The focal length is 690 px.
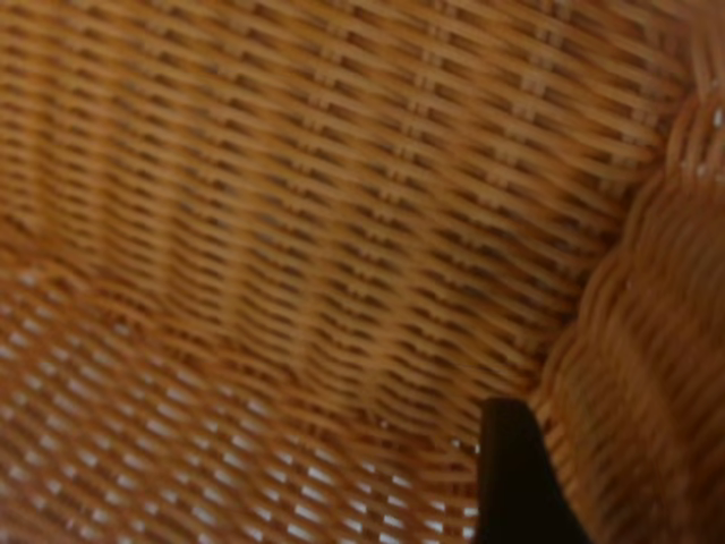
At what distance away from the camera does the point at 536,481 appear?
9.6 centimetres

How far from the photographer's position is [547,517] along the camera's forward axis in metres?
0.088

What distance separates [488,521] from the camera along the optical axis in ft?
0.286
